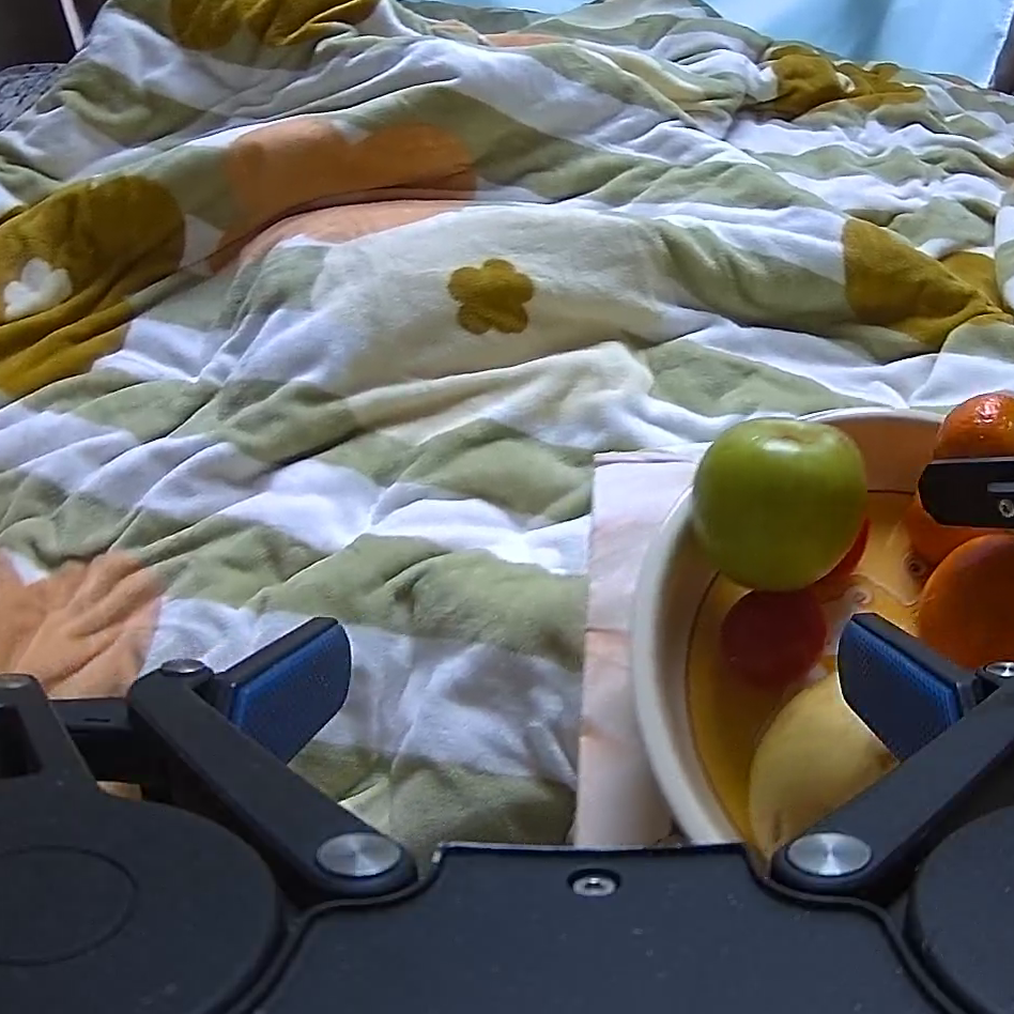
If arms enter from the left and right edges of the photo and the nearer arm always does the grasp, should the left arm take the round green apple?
no
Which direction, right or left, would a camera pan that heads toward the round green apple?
right
